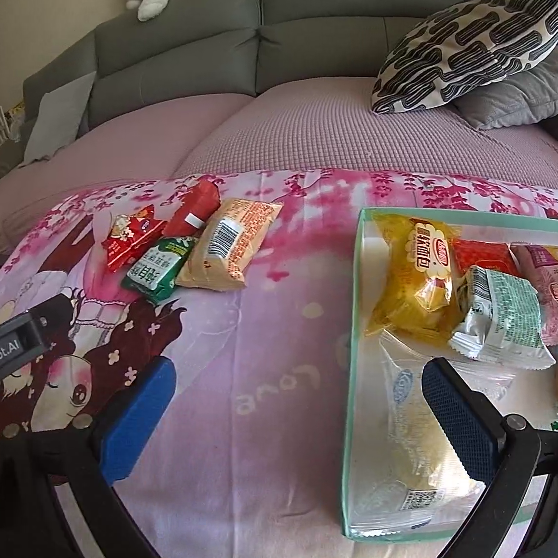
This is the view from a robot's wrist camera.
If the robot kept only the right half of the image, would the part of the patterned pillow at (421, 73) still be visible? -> Yes.
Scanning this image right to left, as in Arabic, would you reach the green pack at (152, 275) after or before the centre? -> After.
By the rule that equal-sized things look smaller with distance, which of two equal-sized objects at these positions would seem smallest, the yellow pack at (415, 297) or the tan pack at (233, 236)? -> The tan pack.
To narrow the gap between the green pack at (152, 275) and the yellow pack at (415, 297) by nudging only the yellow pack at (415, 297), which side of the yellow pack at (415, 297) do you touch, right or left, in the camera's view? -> Right.
